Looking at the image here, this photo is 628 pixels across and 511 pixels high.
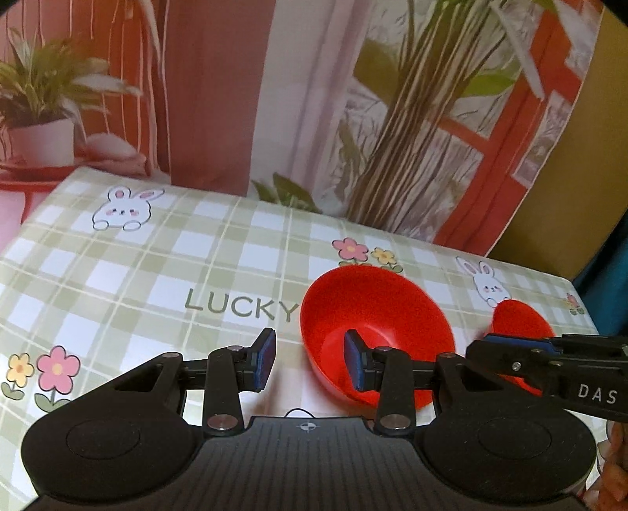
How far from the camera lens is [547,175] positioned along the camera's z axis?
32.1cm

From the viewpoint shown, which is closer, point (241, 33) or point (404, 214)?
point (241, 33)

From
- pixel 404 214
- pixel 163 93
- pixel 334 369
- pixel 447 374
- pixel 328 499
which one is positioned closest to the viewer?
pixel 328 499

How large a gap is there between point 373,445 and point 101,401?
68 mm

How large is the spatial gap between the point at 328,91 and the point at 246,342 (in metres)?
0.25

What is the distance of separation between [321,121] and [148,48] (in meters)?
0.20

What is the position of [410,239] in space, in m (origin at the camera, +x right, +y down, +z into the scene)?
(0.133, -0.042, 0.363)

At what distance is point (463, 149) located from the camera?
0.29 metres

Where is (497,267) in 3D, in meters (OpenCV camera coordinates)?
(0.276, -0.008, 0.368)

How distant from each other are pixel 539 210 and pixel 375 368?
0.46 m

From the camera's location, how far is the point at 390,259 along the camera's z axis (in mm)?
309

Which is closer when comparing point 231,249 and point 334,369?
point 334,369

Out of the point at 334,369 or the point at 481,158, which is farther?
the point at 481,158

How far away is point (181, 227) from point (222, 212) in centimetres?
4.9

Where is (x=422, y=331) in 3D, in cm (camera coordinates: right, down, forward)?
(8.6, 4.3, 20.7)

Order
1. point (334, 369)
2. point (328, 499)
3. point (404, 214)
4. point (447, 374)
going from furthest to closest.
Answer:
1. point (404, 214)
2. point (334, 369)
3. point (447, 374)
4. point (328, 499)

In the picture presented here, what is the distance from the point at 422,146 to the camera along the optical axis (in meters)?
0.30

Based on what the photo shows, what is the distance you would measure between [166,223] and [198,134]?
11.5cm

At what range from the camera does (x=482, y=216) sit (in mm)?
357

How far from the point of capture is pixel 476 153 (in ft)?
0.96

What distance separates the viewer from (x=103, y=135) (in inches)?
11.13

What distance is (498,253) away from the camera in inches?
16.84

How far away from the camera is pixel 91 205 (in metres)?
0.26
